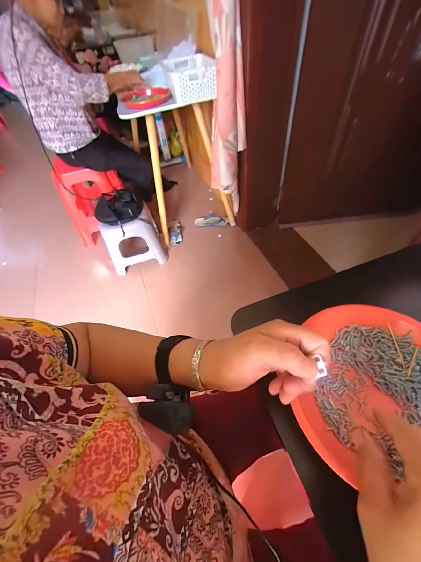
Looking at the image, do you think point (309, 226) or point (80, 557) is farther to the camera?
point (309, 226)

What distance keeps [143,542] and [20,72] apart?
148.3 cm

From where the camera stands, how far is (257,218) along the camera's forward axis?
5.086 ft

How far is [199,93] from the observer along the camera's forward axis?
1.005m

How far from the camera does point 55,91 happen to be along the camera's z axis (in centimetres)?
105.8

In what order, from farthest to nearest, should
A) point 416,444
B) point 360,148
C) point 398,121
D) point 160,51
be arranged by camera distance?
1. point 160,51
2. point 360,148
3. point 398,121
4. point 416,444

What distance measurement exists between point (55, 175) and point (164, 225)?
61.2 cm

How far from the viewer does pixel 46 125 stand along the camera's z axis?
1121mm

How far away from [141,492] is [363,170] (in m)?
1.567

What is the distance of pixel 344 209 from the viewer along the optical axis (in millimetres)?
1451

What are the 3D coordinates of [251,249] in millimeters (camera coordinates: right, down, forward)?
(268, -204, 1567)

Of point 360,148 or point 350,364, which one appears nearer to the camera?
point 350,364

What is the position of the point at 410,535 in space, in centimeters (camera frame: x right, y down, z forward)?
(11.3, 14.4, 13.7)

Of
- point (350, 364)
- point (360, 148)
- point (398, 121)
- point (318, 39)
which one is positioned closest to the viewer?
point (350, 364)

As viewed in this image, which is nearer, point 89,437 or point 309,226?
point 89,437

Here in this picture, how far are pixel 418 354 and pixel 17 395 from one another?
39.6 cm

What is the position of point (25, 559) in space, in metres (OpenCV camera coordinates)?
(-0.097, 0.145, 0.126)

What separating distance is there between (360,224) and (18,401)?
5.742 feet

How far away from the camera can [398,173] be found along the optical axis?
4.113ft

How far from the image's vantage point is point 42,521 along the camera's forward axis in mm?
137

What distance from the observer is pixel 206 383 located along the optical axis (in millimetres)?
236

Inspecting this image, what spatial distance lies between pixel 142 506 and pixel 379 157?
1573 millimetres

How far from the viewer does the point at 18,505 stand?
13.4cm
